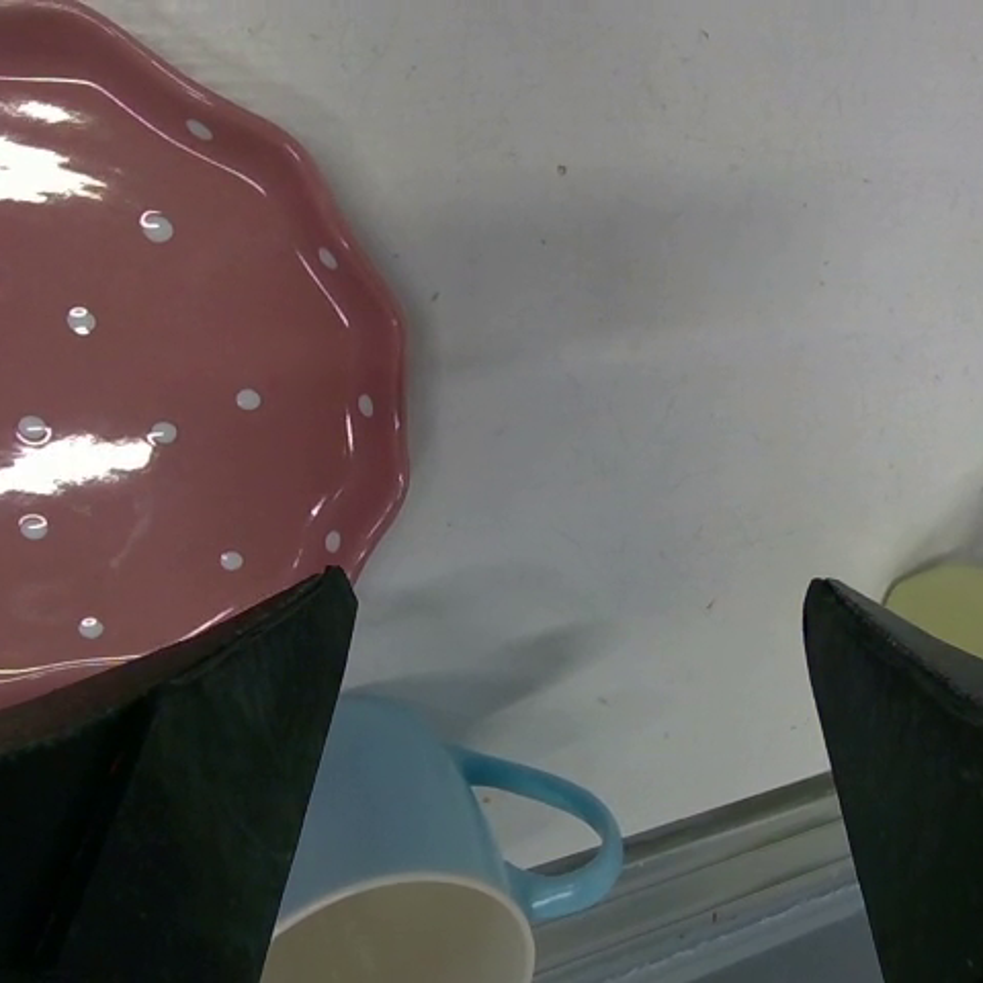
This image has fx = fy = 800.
Taking the pink plate located at (181,408) as reference, the blue mug located at (467,912) appears on the right side in the photo.
Considering only the image's vertical axis, the way the blue mug located at (467,912) lies from the pink plate located at (181,408) is down.
